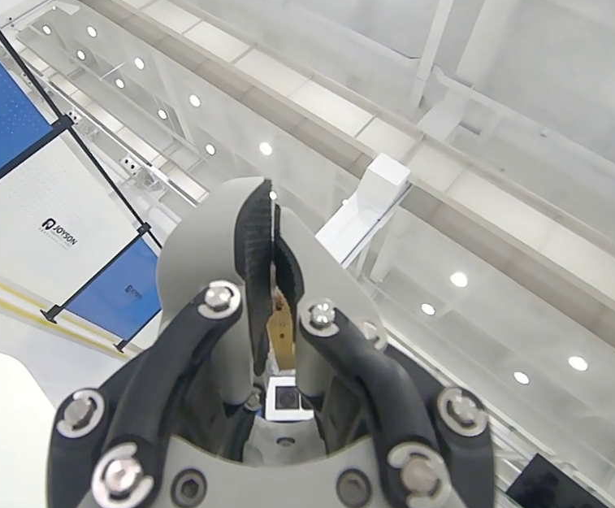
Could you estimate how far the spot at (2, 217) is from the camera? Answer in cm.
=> 230.0
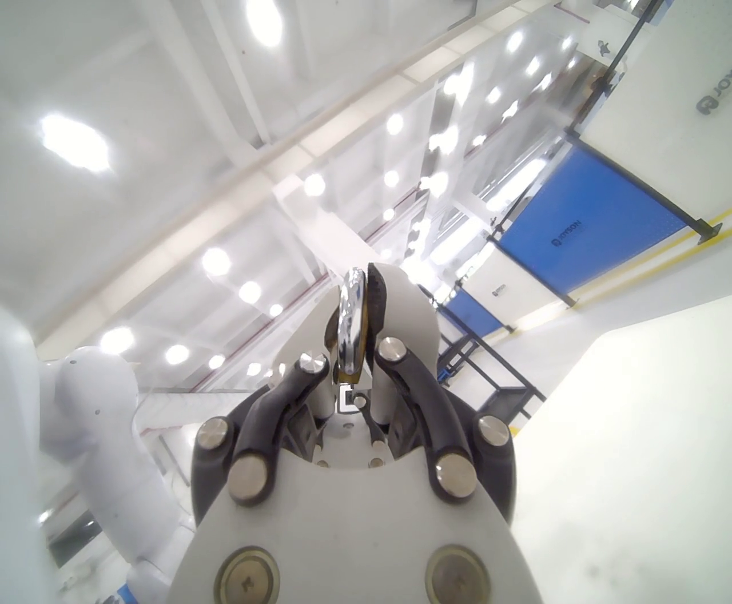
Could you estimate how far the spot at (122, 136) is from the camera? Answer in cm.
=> 167.3
